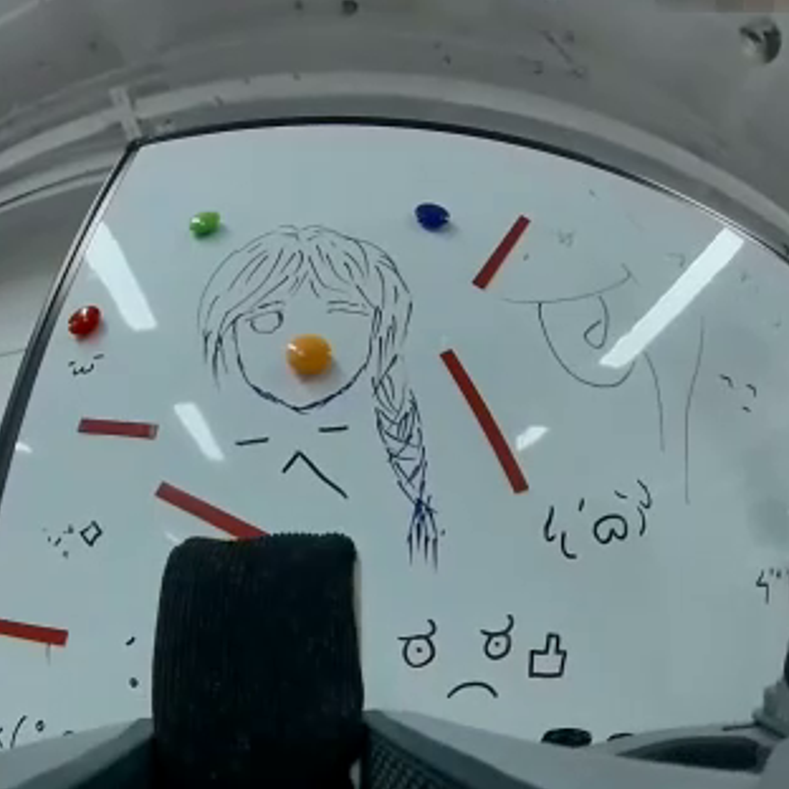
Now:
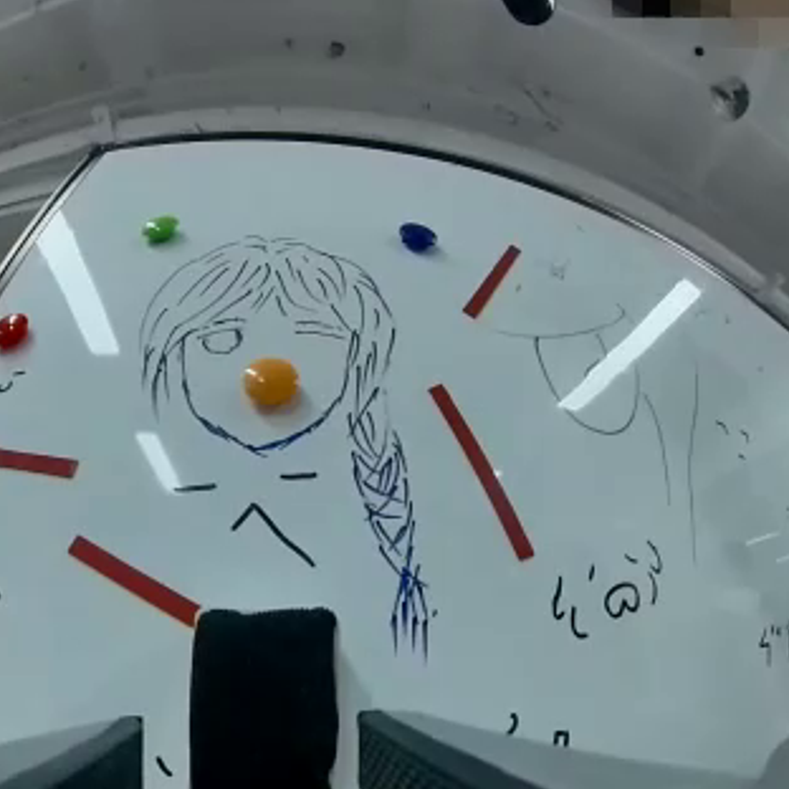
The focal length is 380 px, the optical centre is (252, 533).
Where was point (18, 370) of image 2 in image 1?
[97, 354]
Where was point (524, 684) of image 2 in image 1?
[520, 595]
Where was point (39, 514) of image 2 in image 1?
[126, 468]
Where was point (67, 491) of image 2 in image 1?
[149, 449]
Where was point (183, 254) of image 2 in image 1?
[227, 245]
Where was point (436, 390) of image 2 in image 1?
[446, 355]
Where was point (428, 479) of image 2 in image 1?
[438, 428]
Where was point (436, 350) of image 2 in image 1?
[447, 319]
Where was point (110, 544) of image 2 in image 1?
[189, 488]
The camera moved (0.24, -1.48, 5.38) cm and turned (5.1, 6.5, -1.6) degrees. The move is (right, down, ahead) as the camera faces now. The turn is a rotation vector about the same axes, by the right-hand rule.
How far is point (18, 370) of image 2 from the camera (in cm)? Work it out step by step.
In image 1: (97, 354)
Lens distortion: too large to triangulate
Depth by eye ≈ 21.2 cm
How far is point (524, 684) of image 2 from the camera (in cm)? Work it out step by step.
In image 1: (520, 595)
Lens distortion: too large to triangulate
Depth by eye ≈ 15.0 cm
